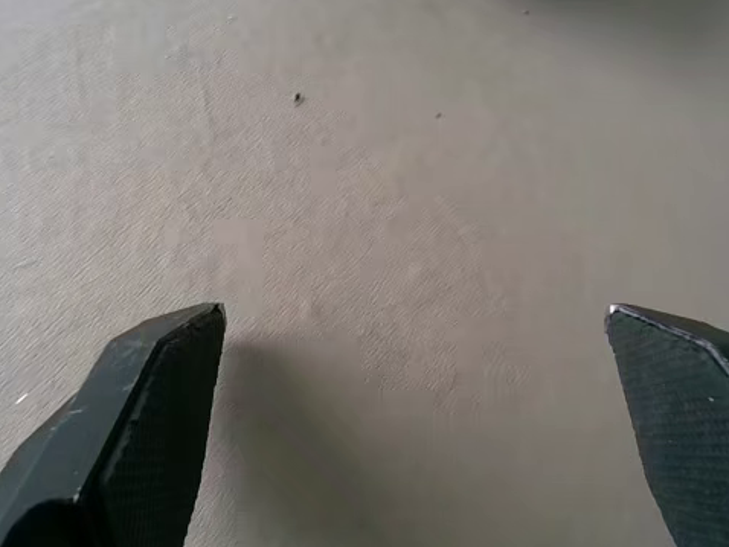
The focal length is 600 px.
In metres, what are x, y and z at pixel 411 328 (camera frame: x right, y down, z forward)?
(0.009, 0.010, 0.113)

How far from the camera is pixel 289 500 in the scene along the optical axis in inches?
3.75

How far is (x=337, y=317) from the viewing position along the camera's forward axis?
0.368ft

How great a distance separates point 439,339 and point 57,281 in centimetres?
6.9

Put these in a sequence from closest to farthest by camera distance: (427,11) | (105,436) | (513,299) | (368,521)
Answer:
(105,436) < (368,521) < (513,299) < (427,11)

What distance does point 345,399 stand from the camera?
0.105m

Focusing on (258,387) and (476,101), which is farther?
(476,101)

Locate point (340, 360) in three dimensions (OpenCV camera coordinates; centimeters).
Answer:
(-0.4, 1.6, 10.9)

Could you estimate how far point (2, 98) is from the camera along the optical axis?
4.80 inches

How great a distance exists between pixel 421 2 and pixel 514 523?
121mm

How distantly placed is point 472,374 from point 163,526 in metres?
0.061

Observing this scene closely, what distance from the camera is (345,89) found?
0.448 feet

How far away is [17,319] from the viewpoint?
0.335 ft

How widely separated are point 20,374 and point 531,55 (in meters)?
0.130

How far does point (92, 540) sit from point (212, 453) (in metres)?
0.039

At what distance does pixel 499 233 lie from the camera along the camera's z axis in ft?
0.413

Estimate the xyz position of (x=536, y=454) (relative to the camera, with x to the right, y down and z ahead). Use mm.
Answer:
(30, 32, 105)

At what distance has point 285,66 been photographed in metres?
0.137

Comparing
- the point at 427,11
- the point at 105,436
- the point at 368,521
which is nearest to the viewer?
the point at 105,436

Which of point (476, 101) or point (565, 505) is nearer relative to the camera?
point (565, 505)

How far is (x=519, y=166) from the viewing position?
135 millimetres

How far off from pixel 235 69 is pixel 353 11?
0.110ft
